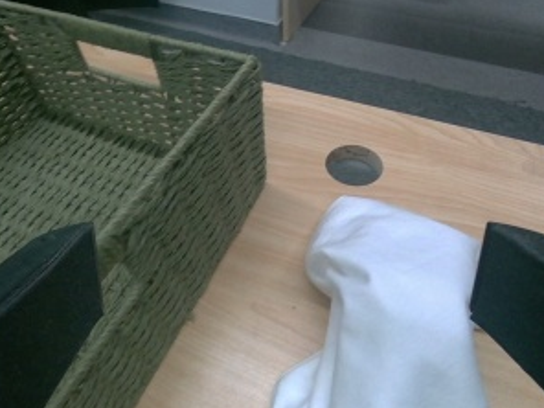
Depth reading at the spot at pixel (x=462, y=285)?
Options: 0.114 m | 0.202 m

0.202 m

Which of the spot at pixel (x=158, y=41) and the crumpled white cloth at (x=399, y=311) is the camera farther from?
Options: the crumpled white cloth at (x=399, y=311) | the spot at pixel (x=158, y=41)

the spot at pixel (x=158, y=41)

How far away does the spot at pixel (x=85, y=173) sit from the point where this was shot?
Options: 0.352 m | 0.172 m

0.352 m

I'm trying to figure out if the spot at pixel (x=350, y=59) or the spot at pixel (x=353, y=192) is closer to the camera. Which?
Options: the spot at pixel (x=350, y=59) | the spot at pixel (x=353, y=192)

the spot at pixel (x=353, y=192)

